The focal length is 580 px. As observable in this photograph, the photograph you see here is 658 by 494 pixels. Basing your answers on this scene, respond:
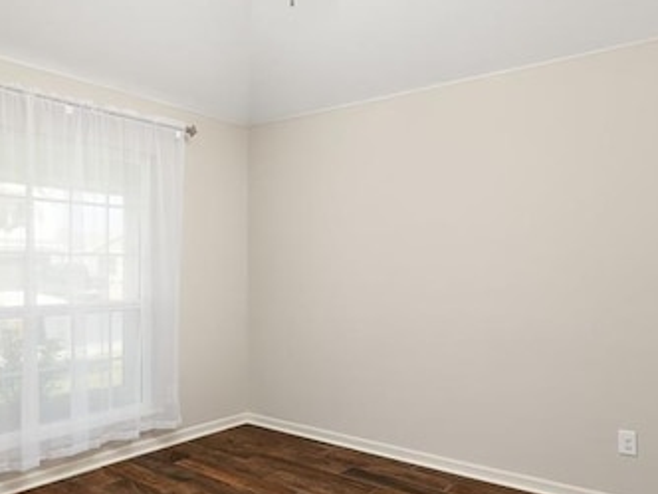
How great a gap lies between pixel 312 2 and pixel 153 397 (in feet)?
8.64

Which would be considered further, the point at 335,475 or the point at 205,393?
the point at 205,393

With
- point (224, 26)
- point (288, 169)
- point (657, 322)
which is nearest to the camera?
point (657, 322)

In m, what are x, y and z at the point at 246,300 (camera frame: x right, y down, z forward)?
(-0.67, 0.43, 4.58)

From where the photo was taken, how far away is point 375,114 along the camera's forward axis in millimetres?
3967

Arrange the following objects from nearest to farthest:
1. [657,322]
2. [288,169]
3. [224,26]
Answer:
[657,322] < [224,26] < [288,169]

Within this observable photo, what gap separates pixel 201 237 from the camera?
13.9ft

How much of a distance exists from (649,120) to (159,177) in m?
2.79

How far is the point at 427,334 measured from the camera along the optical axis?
12.1 ft

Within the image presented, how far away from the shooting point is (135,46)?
133 inches

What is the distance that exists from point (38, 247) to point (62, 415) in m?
0.98

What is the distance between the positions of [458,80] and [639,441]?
7.16 ft

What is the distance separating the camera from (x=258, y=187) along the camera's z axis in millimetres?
4562

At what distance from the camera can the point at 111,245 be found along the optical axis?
3.51m

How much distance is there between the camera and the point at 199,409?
4148 millimetres

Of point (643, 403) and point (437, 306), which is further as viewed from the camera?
point (437, 306)

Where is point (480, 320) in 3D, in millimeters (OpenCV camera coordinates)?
(867, 436, 3511)

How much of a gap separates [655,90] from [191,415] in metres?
3.40

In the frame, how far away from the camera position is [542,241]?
131 inches

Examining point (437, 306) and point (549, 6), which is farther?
point (437, 306)

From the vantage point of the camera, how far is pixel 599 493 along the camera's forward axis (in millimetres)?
3109

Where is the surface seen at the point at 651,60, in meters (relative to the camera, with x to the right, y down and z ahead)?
(1.55, -0.90, 3.08)

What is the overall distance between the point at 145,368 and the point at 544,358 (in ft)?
7.94
